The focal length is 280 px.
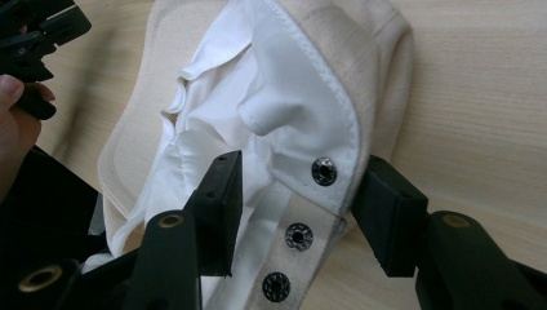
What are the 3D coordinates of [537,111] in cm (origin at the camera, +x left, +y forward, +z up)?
(-11.1, 11.7, 1.8)

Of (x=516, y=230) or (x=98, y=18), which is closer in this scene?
(x=516, y=230)

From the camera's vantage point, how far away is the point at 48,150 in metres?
0.423

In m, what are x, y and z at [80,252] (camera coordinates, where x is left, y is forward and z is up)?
(0.290, 0.419, -0.147)

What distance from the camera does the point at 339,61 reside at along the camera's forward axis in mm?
79

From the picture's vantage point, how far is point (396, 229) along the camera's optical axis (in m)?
0.070

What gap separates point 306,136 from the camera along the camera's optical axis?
8.6 centimetres

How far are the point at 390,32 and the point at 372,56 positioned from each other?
0.099ft

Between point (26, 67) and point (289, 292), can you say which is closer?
point (289, 292)

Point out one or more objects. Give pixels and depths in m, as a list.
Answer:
- snap strap [303,218]: 0.087 m

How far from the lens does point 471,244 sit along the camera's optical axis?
2.35 inches

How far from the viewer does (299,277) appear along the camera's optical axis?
8.5 centimetres

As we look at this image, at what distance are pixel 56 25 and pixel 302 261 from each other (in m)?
0.326

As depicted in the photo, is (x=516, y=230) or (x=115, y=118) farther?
(x=115, y=118)

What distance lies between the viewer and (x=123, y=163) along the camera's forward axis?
29.4 centimetres

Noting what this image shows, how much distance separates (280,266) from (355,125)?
1.88 inches

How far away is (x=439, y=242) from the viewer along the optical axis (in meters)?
0.062
